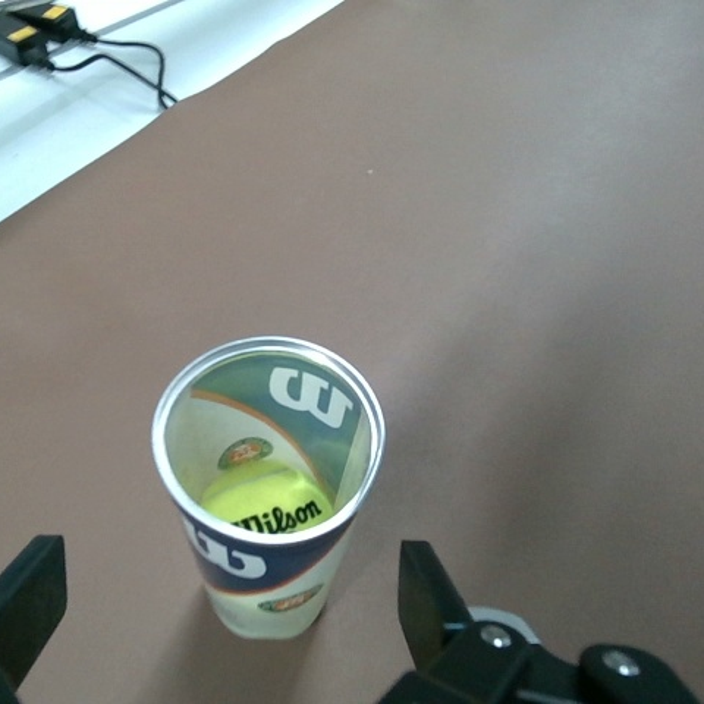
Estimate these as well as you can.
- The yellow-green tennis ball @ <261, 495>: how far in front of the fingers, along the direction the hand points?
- 10.1 cm
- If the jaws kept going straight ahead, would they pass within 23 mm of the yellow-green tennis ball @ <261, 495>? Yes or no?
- yes
